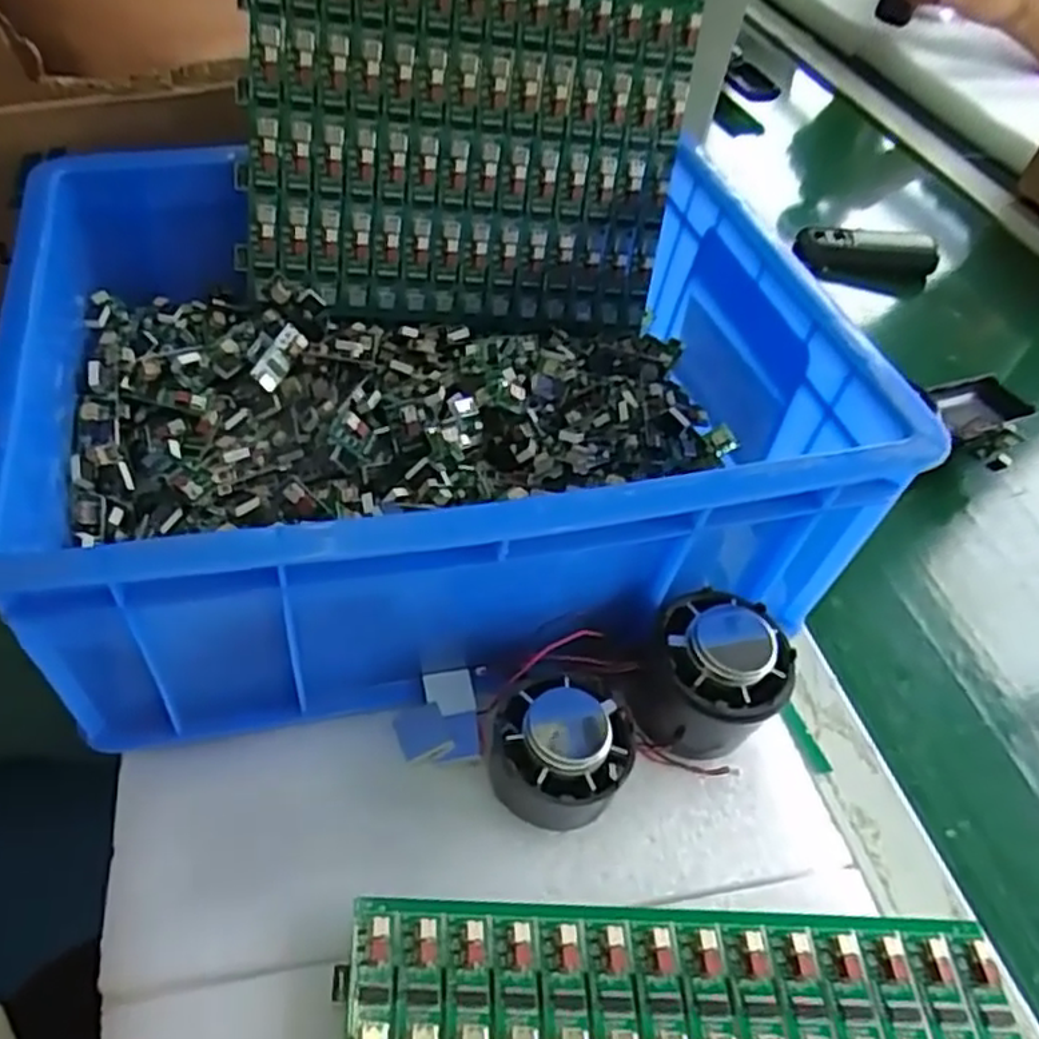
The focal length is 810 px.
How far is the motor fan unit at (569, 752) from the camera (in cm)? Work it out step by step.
Edges: (563, 675), (563, 831)
Physical size ≈ 6.0 cm
Size in pixels = 831 - 675 = 156 px
Depth = focal length × physical size / size in pixels = 810 × 6.0 / 156 = 31.2 cm
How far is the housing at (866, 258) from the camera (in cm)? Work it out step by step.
Edges: (792, 251), (940, 261)
Physical size ≈ 12.5 cm
Size in pixels = √((940 - 792)² + (261 - 251)²) = 148 px
Depth = focal length × physical size / size in pixels = 810 × 12.5 / 148 = 68.4 cm
